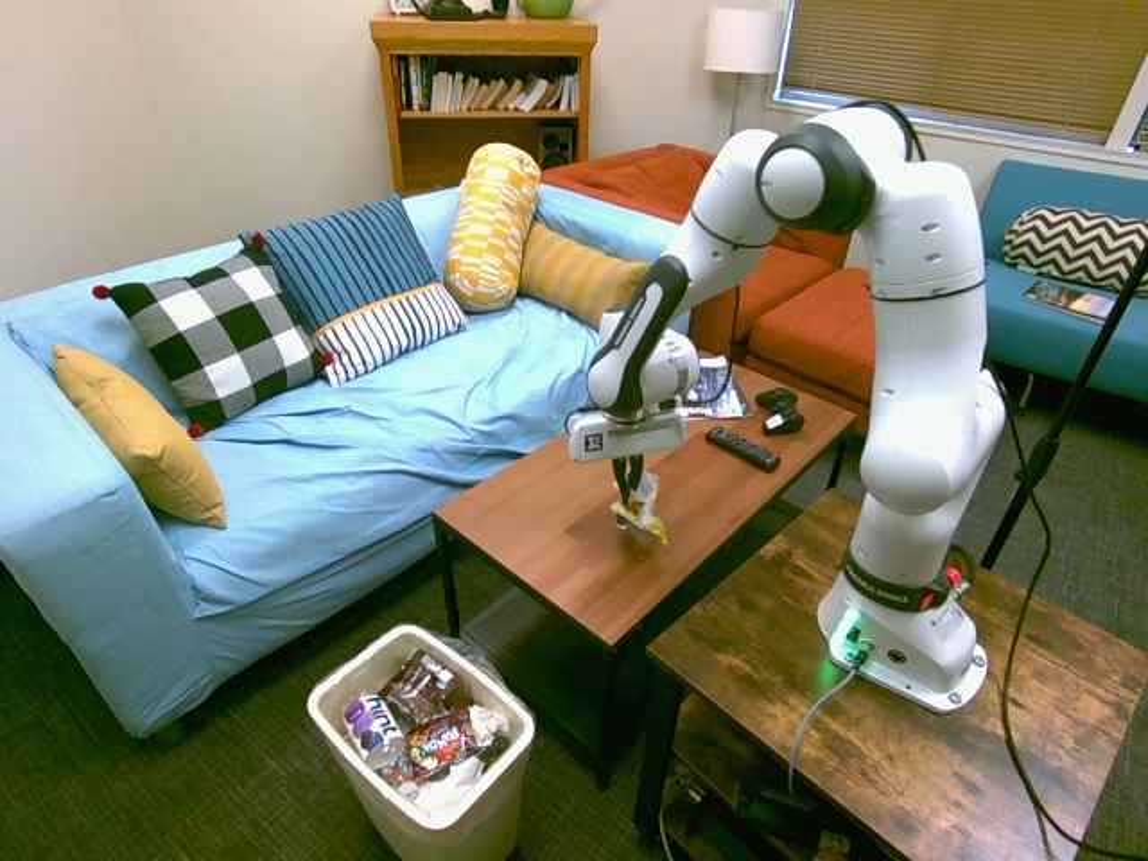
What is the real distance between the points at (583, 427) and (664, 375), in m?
0.194
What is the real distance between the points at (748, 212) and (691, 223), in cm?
8.2
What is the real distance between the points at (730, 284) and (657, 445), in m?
0.369
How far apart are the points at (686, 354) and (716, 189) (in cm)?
27.4
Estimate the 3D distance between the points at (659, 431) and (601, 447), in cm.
10.2
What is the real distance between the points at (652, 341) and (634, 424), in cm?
25.2
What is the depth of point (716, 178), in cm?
82.8
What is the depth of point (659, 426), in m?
1.191
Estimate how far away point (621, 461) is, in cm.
120.6
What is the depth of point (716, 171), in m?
0.829
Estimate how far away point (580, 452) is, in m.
1.171
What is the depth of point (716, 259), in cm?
87.1
